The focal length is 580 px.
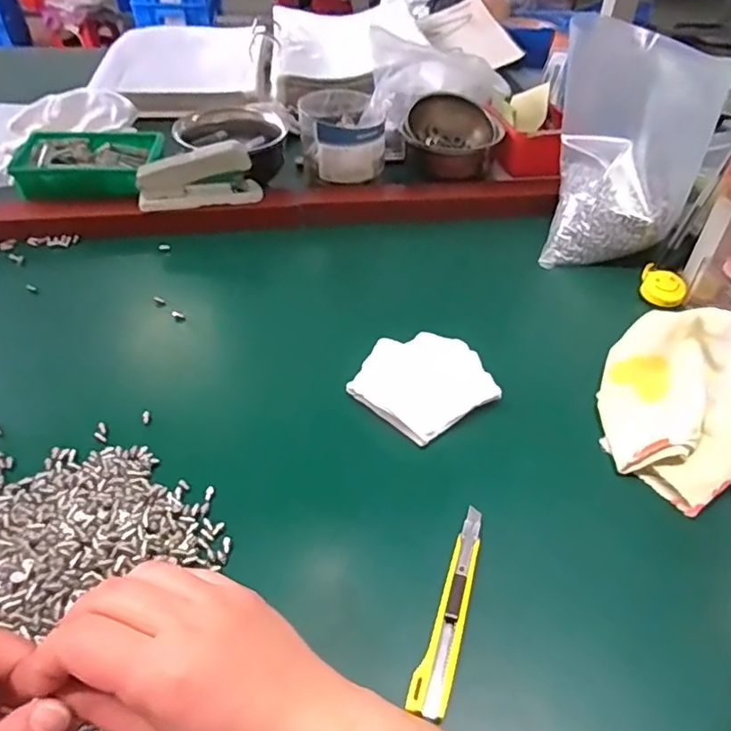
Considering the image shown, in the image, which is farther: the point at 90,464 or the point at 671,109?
the point at 671,109

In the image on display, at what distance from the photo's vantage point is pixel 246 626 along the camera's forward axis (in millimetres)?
244

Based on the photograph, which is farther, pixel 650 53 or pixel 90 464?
pixel 650 53

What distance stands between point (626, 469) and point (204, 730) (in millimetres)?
327

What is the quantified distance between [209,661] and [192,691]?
0.038ft

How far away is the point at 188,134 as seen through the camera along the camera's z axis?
0.73 meters

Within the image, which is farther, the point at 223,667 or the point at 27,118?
the point at 27,118

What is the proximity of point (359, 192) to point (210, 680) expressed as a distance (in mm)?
596

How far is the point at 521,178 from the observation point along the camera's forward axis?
0.71m

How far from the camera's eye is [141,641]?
0.23 meters

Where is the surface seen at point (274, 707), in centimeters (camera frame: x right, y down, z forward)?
(-3.7, 14.0, 22.9)

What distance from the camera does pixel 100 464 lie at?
1.395ft

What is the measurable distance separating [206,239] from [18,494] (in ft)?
1.28

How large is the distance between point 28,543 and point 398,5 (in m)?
1.00

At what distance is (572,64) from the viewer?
1.983 ft

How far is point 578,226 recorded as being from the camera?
0.61 metres

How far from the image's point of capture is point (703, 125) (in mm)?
524

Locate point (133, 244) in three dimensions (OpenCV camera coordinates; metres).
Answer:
(-0.257, -0.132, 0.690)

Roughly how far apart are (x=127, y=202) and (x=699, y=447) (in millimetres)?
606

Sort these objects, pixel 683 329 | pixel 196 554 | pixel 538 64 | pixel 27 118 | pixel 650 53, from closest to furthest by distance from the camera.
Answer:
1. pixel 196 554
2. pixel 683 329
3. pixel 650 53
4. pixel 27 118
5. pixel 538 64

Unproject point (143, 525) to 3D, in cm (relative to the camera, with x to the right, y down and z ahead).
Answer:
(-14.1, 10.4, 37.7)

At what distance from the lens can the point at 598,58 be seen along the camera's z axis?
579 millimetres

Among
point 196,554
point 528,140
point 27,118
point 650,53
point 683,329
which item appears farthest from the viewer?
point 27,118
